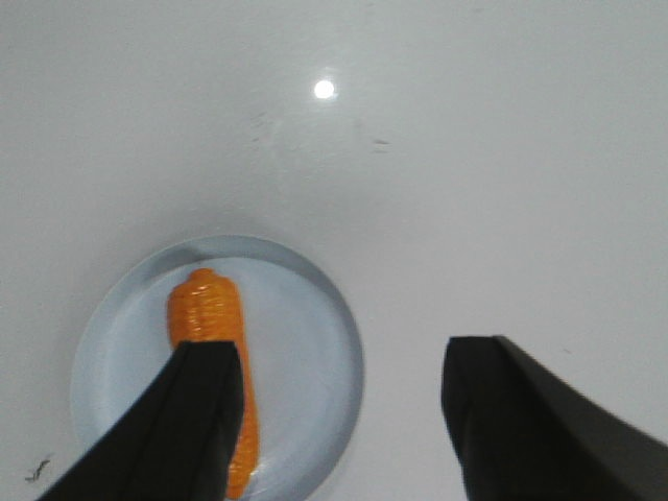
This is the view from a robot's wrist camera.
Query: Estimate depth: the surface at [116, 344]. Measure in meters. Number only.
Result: 0.337
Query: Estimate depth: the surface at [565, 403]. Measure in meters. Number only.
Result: 0.082
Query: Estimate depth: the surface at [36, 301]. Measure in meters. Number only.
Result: 0.339
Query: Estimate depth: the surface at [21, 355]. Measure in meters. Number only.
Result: 0.333
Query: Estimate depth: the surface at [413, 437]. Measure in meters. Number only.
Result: 0.338
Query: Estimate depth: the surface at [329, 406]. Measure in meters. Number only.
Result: 0.338
